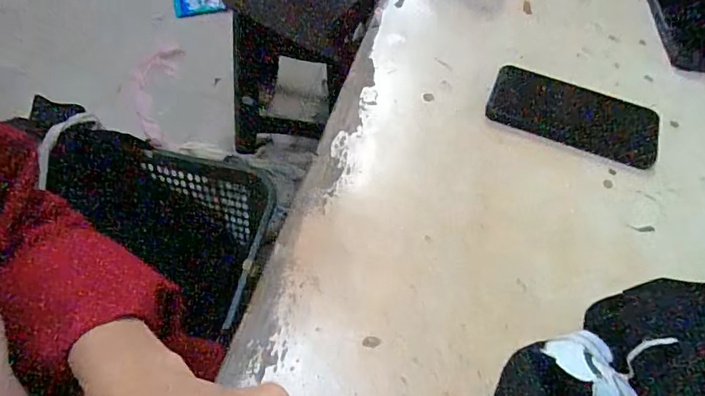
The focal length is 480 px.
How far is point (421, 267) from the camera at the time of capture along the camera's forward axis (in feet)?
1.312

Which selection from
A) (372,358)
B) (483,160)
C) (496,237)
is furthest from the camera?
(483,160)

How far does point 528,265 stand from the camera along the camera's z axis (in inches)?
15.87

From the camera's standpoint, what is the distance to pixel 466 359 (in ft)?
1.173

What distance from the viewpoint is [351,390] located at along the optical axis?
0.340m

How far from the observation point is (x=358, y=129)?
0.472 m

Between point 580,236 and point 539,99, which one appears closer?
point 580,236

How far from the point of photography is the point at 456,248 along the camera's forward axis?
41.2 centimetres

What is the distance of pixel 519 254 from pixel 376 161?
0.151m

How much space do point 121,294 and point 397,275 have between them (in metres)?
0.208

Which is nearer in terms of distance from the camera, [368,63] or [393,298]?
[393,298]

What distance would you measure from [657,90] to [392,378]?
428 millimetres

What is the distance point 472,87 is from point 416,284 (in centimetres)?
23.4

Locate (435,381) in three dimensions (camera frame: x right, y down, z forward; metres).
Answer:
(0.060, 0.131, 0.347)

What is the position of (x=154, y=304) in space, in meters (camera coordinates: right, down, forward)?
(-0.145, 0.078, 0.354)

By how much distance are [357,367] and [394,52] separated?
13.62 inches

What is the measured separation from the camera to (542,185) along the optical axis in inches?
17.85

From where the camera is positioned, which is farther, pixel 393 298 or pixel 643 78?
pixel 643 78

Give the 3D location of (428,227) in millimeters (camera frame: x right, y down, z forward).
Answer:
(66, 25, 419)

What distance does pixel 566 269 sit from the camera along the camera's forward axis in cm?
40.1

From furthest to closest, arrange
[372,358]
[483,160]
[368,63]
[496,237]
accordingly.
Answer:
[368,63] → [483,160] → [496,237] → [372,358]

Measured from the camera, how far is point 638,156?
1.520ft

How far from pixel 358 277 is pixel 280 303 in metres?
0.065
